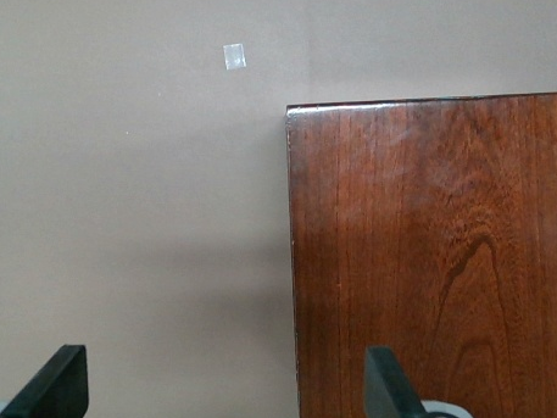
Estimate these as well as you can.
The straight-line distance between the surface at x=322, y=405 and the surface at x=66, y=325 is 383 millimeters.
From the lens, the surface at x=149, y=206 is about 601 millimeters away.
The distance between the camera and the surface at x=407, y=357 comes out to 412 millimeters.
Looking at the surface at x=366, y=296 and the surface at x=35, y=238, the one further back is the surface at x=35, y=238.
